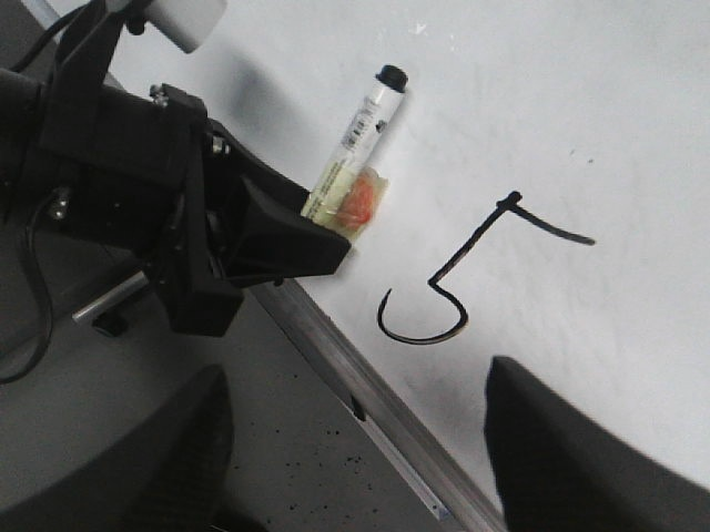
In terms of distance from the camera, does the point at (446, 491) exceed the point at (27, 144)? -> Yes
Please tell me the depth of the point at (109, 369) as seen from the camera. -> 128.5 centimeters, roughly.
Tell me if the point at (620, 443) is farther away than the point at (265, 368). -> No
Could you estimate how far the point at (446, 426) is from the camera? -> Maybe 27.0 centimeters.
